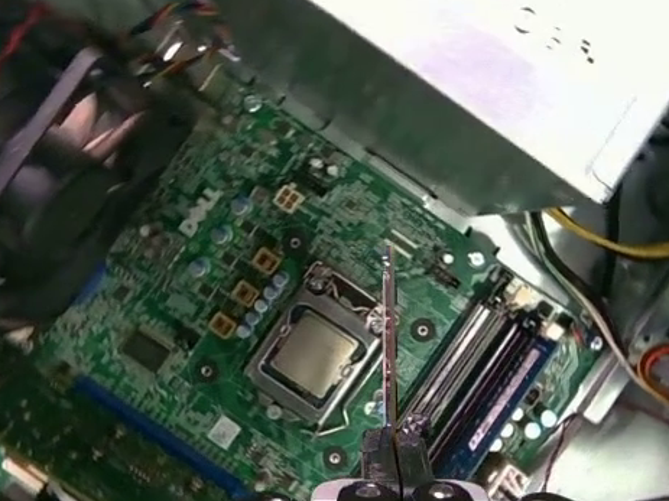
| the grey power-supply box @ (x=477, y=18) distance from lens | 134 mm |
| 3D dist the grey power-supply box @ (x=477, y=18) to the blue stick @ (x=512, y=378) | 180 mm |
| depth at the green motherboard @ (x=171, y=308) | 280 mm |
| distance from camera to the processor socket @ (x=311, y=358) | 274 mm |
